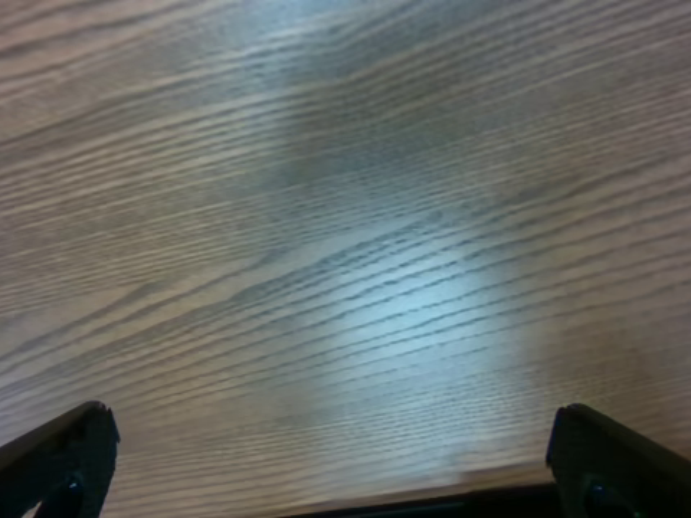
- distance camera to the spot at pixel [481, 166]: 0.212 m.
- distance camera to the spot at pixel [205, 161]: 0.218 m.
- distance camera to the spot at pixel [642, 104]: 0.197 m.
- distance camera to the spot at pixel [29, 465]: 0.068 m.
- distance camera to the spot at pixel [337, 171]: 0.217 m.
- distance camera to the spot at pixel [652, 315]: 0.244 m.
